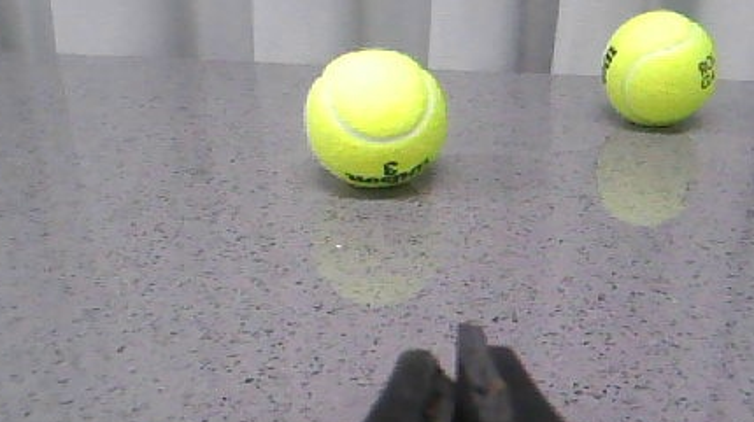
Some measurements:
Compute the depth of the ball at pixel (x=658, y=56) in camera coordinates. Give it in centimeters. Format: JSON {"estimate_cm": 47.5}
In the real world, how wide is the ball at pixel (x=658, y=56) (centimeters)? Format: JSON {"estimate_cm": 6.2}
